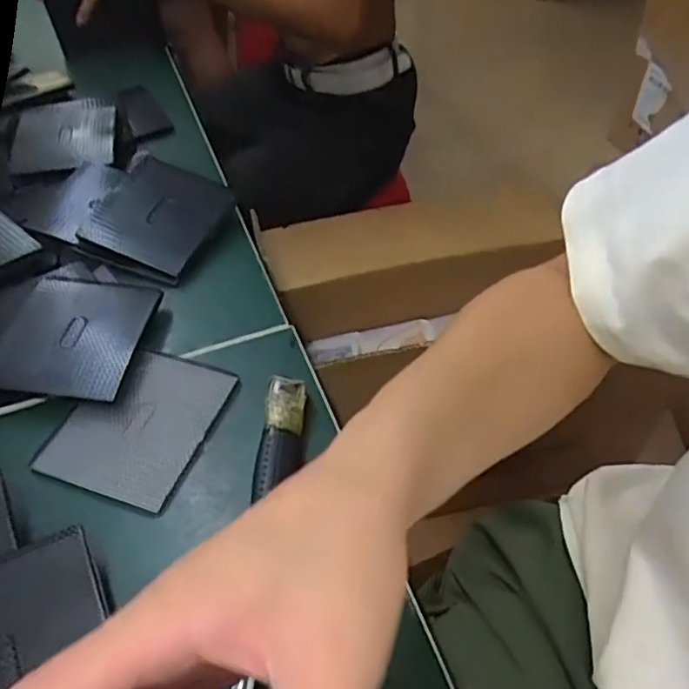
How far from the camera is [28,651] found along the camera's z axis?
0.300 meters

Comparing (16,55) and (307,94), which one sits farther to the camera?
(307,94)

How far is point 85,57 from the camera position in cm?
77.0

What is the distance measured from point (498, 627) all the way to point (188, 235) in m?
0.388

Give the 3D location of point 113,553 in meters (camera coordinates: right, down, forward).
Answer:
(-0.133, 0.120, 0.352)

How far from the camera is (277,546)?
0.183 m

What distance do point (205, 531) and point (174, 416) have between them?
0.089 meters

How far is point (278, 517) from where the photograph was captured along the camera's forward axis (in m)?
0.189

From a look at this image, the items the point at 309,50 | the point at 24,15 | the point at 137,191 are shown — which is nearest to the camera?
the point at 137,191

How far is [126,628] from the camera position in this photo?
0.165 m

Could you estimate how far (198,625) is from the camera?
0.167 m

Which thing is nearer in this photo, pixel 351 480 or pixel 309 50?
pixel 351 480

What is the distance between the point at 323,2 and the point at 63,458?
2.376 feet

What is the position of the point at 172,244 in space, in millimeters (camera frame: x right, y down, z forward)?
(-143, -83, 509)

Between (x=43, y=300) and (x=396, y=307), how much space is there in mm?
607

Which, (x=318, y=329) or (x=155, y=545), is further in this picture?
(x=318, y=329)

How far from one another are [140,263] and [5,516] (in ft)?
0.749

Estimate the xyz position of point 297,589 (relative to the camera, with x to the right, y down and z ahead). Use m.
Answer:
(-0.013, 0.070, 0.176)

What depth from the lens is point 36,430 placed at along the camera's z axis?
40.6cm

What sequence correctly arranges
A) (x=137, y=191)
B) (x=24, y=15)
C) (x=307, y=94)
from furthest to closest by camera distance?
(x=307, y=94) → (x=24, y=15) → (x=137, y=191)

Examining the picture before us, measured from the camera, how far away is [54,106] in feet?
2.196

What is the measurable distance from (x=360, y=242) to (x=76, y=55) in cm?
50.4

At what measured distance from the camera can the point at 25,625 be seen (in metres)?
0.307
